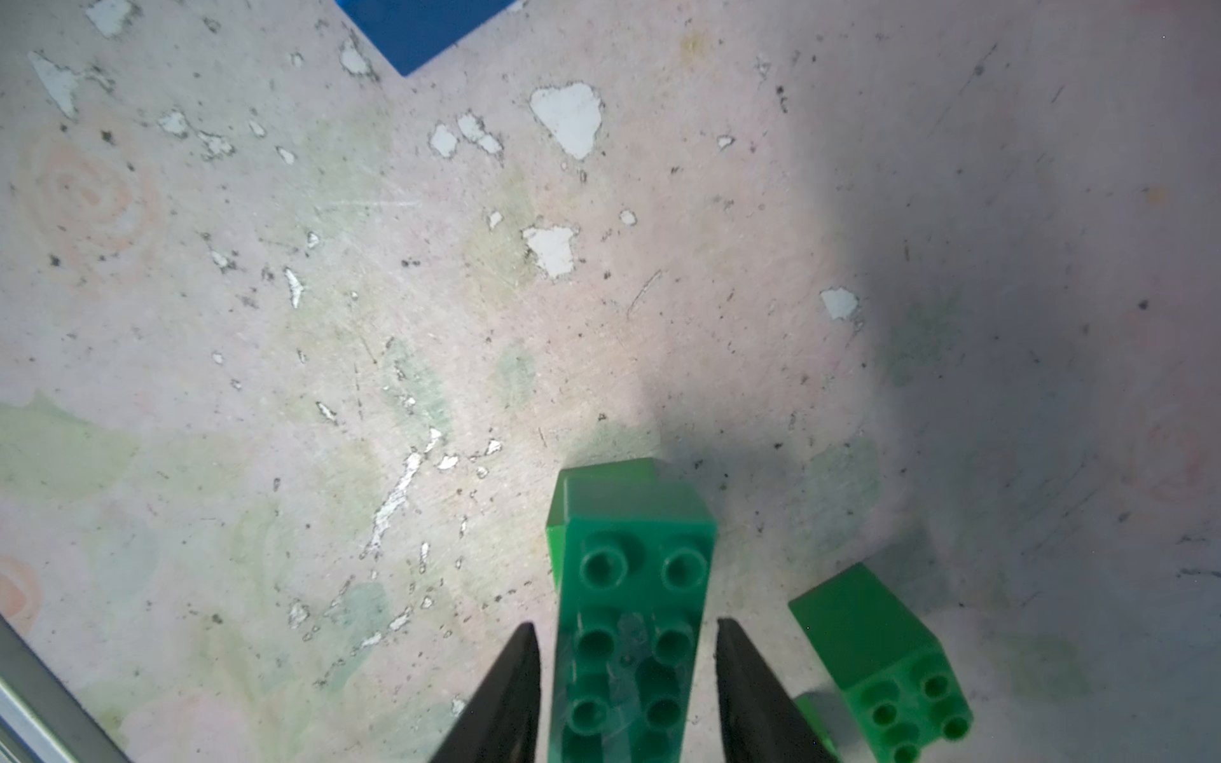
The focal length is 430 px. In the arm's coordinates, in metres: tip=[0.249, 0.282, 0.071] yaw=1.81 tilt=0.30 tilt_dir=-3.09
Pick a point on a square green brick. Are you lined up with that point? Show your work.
Square green brick: at (878, 655)
Where the gripper would land: (619, 638)
Gap right in the image ≈ 0.079 m
Gap up in the image ≈ -0.029 m
Image right, in the arm's axes = (cos(yaw), sin(yaw)) = (cos(1.81), sin(1.81)) = (-0.237, 0.972)
Image up, in the arm's axes = (-sin(yaw), cos(yaw)) = (-0.972, -0.237)
Move = gap right × image right + gap up × image up = 0.079 × (-0.237, 0.972) + (-0.029) × (-0.972, -0.237) = (0.009, 0.084) m
Goal = tip + move = (0.249, 0.282) + (0.009, 0.084) = (0.258, 0.366) m
Distance to move = √(0.009² + 0.084²) = 0.084 m
Lined up (within 0.02 m)? 0.084 ≥ 0.02, so no
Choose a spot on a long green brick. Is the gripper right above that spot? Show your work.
Long green brick: at (632, 550)
Where the gripper would land: (619, 638)
Gap right in the image ≈ 0.001 m
Gap up in the image ≈ 0.026 m
Image right, in the arm's axes = (cos(yaw), sin(yaw)) = (cos(1.81), sin(1.81)) = (-0.237, 0.972)
Image up, in the arm's axes = (-sin(yaw), cos(yaw)) = (-0.972, -0.237)
Move = gap right × image right + gap up × image up = 0.001 × (-0.237, 0.972) + 0.026 × (-0.972, -0.237) = (-0.026, -0.005) m
Goal = tip + move = (0.249, 0.282) + (-0.026, -0.005) = (0.223, 0.277) m
Distance to move = √((-0.026)² + (-0.005)²) = 0.026 m
Lined up (within 0.02 m)? 0.026 ≥ 0.02, so no
